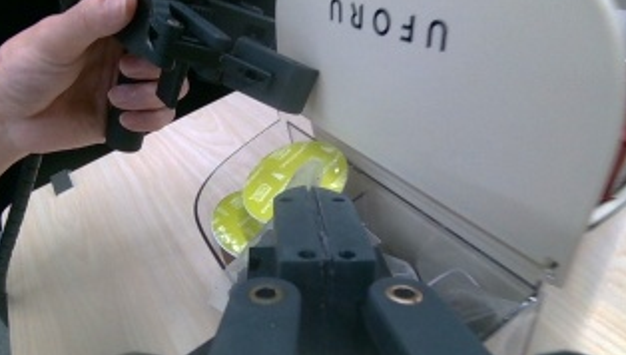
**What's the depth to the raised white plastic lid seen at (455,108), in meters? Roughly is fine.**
about 0.14 meters

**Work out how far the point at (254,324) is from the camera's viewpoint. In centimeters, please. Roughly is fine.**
about 6 centimeters

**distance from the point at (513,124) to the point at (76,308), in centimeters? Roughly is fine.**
about 33 centimeters

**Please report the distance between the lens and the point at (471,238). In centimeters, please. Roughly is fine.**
about 16 centimeters

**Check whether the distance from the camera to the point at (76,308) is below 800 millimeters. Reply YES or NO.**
YES

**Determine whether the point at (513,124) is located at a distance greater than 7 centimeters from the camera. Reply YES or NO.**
YES

